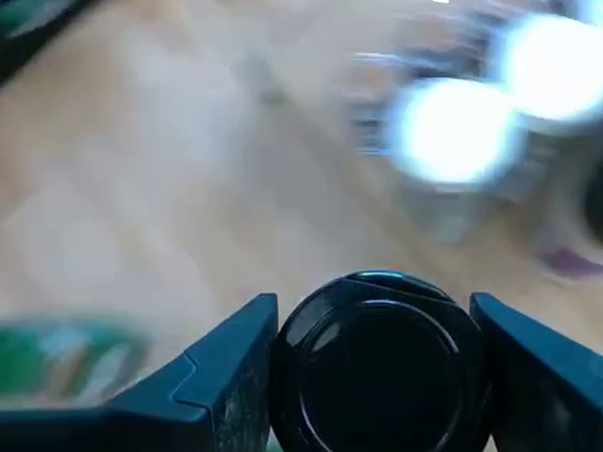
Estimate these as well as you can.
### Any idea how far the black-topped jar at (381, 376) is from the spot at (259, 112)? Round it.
roughly 32 centimeters

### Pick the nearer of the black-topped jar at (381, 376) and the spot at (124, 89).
the black-topped jar at (381, 376)

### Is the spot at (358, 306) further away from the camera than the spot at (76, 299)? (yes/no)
no

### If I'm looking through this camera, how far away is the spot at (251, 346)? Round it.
roughly 8 centimeters

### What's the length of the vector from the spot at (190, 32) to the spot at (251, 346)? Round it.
roughly 40 centimeters

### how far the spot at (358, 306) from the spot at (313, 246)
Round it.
roughly 26 centimeters

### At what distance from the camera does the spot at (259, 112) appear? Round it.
roughly 38 centimeters

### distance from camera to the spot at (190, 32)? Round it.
roughly 42 centimeters

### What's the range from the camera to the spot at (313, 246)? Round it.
roughly 34 centimeters

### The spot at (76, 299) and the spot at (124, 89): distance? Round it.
roughly 18 centimeters

